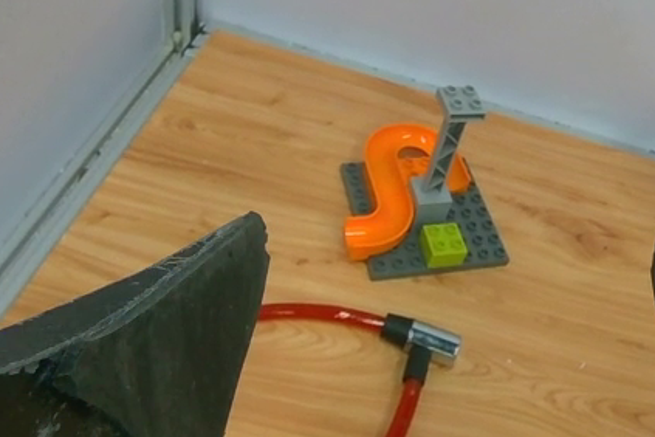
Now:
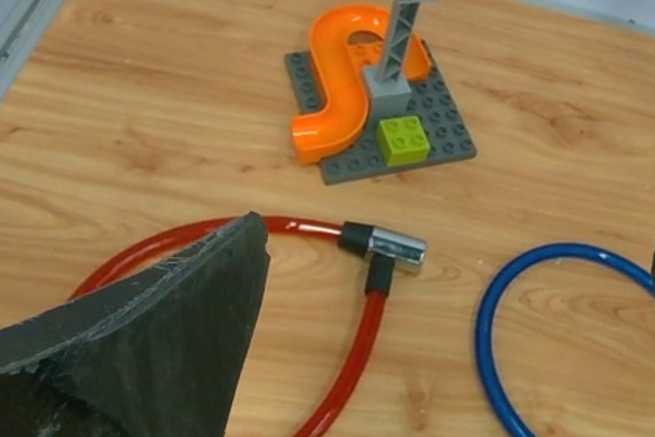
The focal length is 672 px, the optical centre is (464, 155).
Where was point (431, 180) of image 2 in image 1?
[466, 283]
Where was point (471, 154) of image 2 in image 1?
[504, 261]
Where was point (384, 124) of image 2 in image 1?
[427, 229]
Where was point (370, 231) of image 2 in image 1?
[410, 324]
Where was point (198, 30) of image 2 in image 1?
[267, 139]
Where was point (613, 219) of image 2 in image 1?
[635, 329]
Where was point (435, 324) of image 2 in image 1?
[466, 416]
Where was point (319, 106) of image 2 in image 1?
[369, 210]
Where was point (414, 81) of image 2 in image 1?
[454, 193]
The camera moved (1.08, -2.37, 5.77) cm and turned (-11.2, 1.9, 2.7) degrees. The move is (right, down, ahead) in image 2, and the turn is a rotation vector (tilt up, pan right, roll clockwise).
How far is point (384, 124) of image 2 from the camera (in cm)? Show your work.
Same point in image 1: (427, 229)
Lens distortion: small
Corrected for the turn = (427, 229) rotated by (11.2, -1.9, -2.7) degrees = (405, 99)
Shift in y = 99 - 124 = -25 px
Pixels from centre = 99 - 155 = -56 px
Depth = (focal length * move down - pixels from centre * move ahead) / shift = (672 * (-2.37) - (-56) * 5.77) / (-25) = (-1592.64 - (-323.12)) / (-25) = -1269.52 / (-25) = 50.8 cm
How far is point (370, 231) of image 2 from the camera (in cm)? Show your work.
Same point in image 1: (410, 324)
Lens distortion: small
Corrected for the turn = (410, 324) rotated by (11.2, -1.9, -2.7) degrees = (394, 192)
Shift in y = 192 - 231 = -39 px
Pixels from centre = 192 - 155 = 37 px
Depth = (focal length * move down - pixels from centre * move ahead) / shift = (672 * (-2.37) - 37 * 5.77) / (-39) = (-1592.64 - 213.49) / (-39) = -1806.13 / (-39) = 46.3 cm
